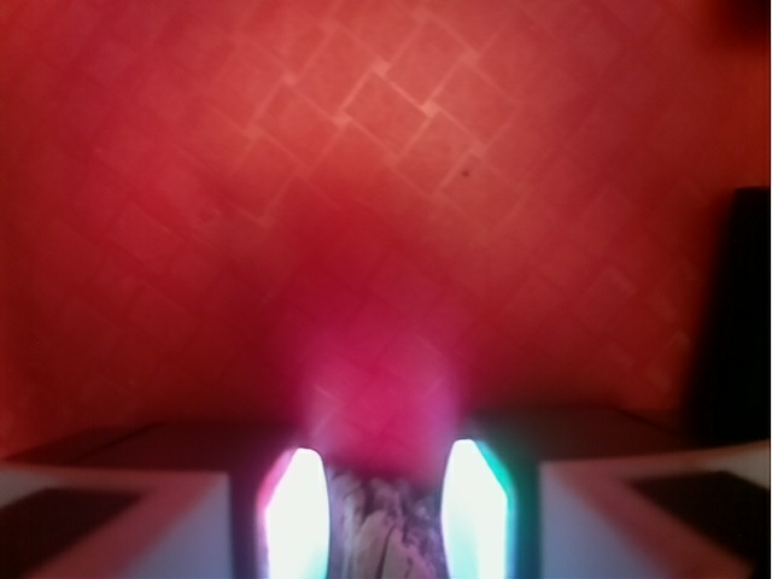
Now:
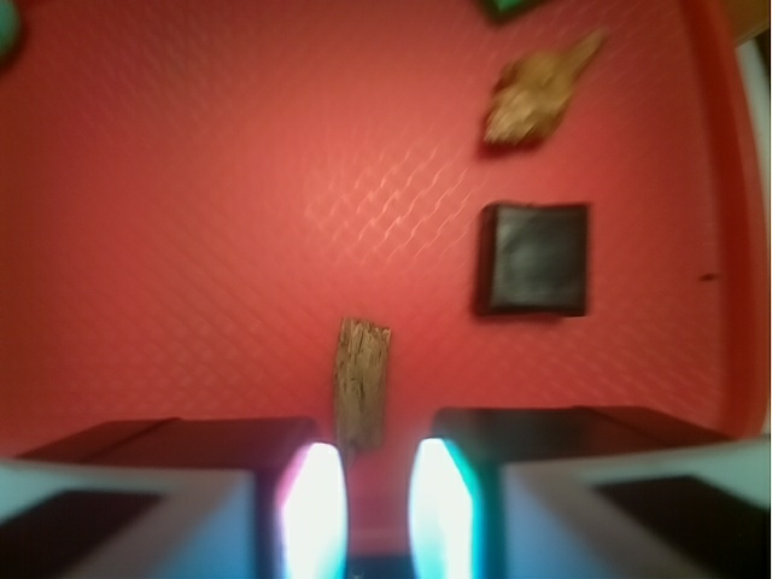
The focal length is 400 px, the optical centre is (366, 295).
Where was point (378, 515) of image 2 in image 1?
out of view
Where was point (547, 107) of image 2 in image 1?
out of view
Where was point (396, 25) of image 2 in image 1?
out of view
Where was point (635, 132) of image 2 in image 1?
out of view
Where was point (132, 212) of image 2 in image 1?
out of view
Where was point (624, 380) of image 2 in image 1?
out of view
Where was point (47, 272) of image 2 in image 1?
out of view
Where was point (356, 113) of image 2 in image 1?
out of view
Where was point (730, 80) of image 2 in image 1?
out of view
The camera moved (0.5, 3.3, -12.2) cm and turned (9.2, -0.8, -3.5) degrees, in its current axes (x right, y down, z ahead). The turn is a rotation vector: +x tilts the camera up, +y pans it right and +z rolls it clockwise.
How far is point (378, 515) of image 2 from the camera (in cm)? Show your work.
In image 1: out of view, so can't triangulate
Depth ≈ 17.0 cm
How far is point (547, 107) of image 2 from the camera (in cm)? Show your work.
In image 1: out of view, so can't triangulate
Depth ≈ 14.5 cm
